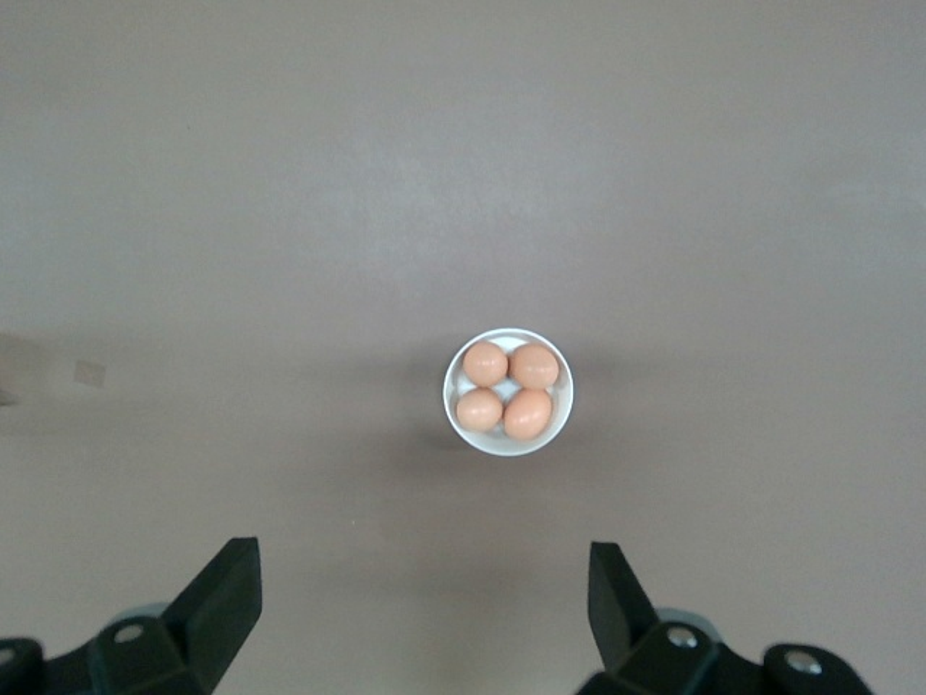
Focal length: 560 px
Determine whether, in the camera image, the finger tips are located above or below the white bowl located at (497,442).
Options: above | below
below
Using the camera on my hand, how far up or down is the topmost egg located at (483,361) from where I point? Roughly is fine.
Up by 9 millimeters
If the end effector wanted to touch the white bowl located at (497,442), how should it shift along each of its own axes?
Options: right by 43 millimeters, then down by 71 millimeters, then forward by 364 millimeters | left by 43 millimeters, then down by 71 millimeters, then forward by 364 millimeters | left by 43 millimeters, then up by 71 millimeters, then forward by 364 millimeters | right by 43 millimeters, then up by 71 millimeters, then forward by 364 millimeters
right by 43 millimeters, then down by 71 millimeters, then forward by 364 millimeters
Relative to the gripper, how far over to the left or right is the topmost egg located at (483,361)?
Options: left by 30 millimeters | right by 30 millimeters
right by 30 millimeters
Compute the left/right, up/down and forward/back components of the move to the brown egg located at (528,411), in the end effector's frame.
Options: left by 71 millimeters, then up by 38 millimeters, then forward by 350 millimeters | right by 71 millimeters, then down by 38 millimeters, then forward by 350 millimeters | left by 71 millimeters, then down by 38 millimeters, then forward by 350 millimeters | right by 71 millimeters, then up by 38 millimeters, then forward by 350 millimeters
right by 71 millimeters, then down by 38 millimeters, then forward by 350 millimeters
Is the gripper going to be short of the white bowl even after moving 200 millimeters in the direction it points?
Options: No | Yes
Yes
